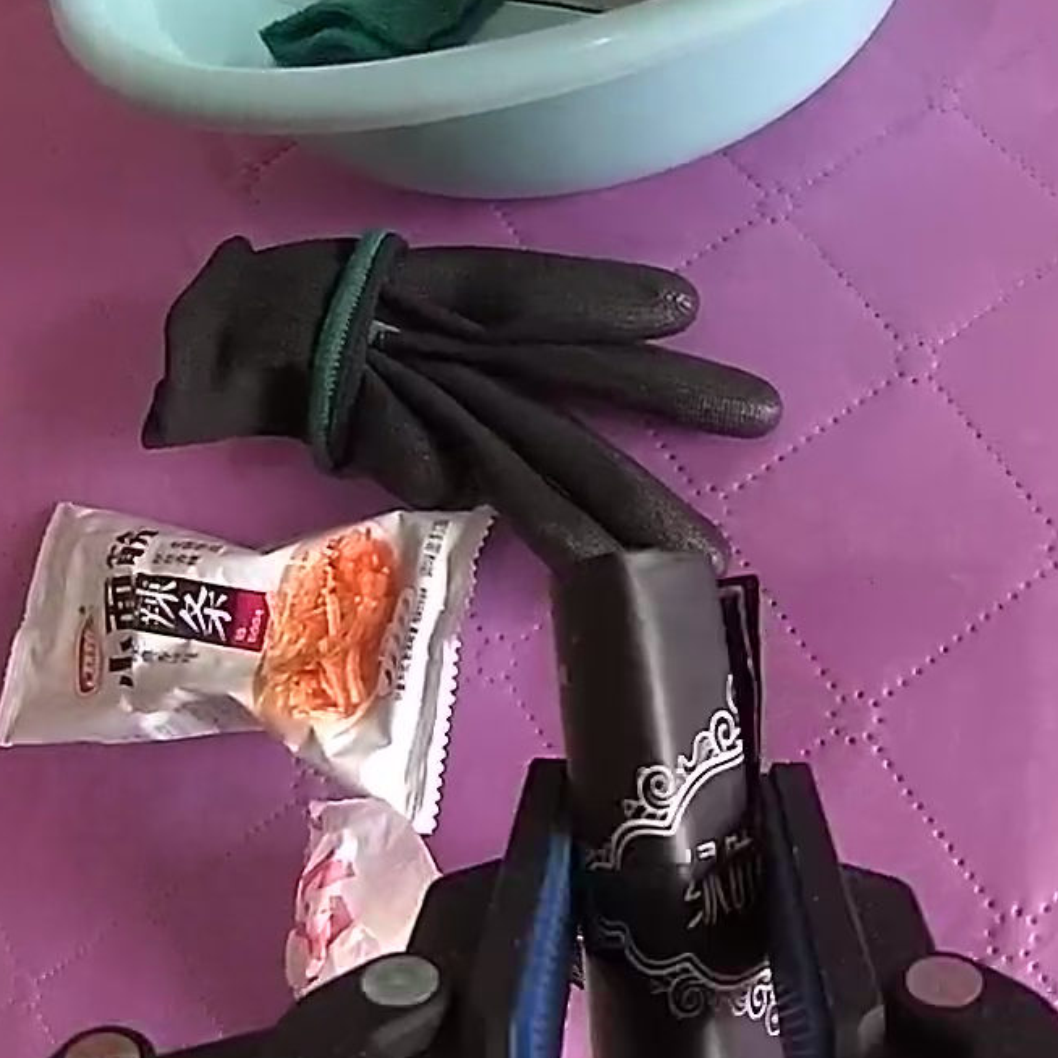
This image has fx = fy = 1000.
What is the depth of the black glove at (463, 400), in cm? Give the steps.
True size ≈ 6.4 cm
Opposite edges: (431, 508), (509, 248)
Apparent size = √((509 - 431)² + (508 - 248)²) = 271 px
Distance from the camera = focal length · true size / apparent size = 1000 · 6.4 / 271 = 23.6 cm
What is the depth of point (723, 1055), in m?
0.102
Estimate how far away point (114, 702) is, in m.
0.216
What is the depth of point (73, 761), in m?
0.239
